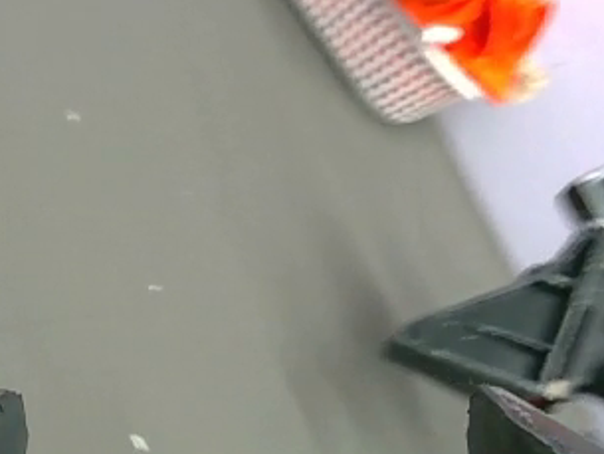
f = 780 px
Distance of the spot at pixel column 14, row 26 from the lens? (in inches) 16.8 in
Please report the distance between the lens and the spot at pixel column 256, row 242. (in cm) 49.9 cm
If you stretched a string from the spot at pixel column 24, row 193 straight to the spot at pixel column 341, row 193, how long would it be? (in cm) 30.2 cm
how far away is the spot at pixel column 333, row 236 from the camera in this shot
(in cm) 58.0 cm
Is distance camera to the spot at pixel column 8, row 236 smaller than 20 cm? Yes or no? No
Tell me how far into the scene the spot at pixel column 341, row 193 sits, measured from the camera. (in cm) 62.3 cm
